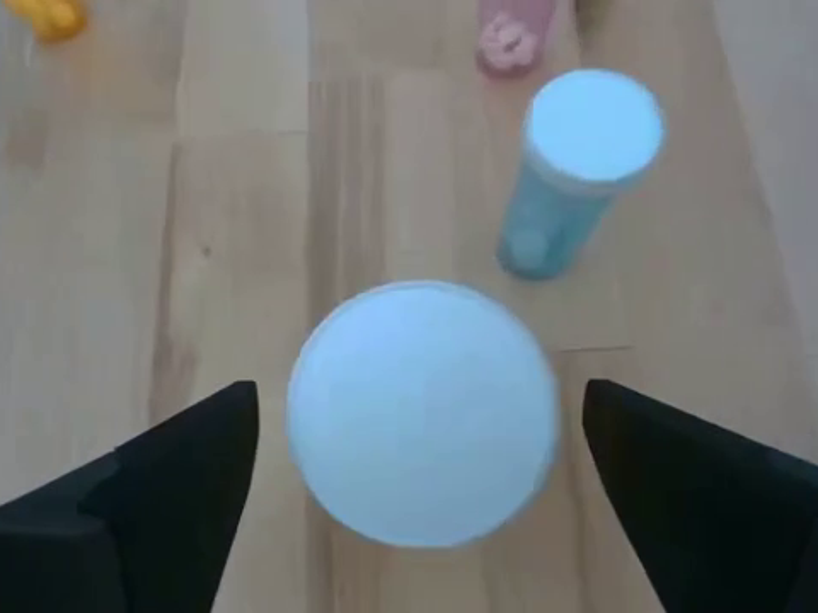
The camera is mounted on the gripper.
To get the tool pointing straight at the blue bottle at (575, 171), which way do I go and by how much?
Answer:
2.9 centimetres right, 4.5 centimetres up
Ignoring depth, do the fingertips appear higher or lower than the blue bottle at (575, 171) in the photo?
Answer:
lower
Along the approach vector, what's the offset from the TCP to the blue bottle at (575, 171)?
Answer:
~1.3 centimetres
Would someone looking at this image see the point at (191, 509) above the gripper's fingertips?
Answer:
no
